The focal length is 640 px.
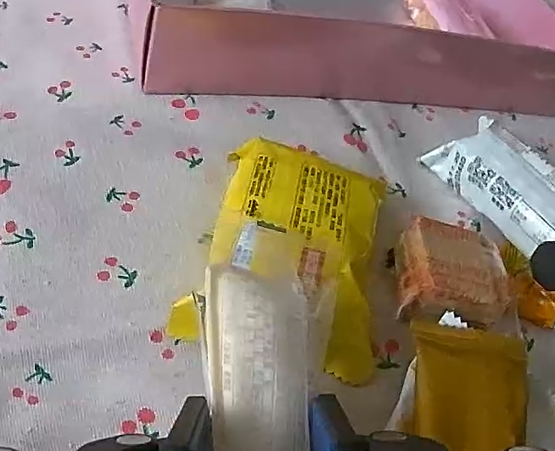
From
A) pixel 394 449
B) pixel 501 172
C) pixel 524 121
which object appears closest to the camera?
pixel 394 449

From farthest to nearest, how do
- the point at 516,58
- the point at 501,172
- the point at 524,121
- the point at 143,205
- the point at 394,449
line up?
the point at 524,121
the point at 516,58
the point at 501,172
the point at 143,205
the point at 394,449

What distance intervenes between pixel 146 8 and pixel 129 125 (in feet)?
0.160

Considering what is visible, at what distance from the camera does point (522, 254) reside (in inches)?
10.04

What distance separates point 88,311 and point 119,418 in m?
0.039

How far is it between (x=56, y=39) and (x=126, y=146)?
0.083 metres

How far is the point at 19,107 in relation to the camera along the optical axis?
0.815 ft

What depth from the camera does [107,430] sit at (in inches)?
6.78

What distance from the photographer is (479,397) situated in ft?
0.583

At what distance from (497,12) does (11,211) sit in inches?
13.33

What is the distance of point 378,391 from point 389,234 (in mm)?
69

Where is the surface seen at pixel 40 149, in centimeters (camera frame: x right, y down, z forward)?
(-9.2, -3.0, 23.5)

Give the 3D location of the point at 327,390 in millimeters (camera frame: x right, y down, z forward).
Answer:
(16, 52, 197)

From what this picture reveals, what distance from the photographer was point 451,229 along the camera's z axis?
229mm

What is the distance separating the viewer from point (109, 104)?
261mm

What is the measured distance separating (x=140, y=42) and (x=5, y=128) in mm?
67

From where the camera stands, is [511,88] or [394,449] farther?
[511,88]

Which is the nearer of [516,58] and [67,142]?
[67,142]

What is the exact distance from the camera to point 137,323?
0.648 ft

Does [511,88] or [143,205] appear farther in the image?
[511,88]

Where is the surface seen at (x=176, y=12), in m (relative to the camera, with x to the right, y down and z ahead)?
(-0.039, -0.084, 0.237)

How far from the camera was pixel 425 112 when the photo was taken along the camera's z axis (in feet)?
1.032

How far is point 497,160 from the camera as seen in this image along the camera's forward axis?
0.849 ft
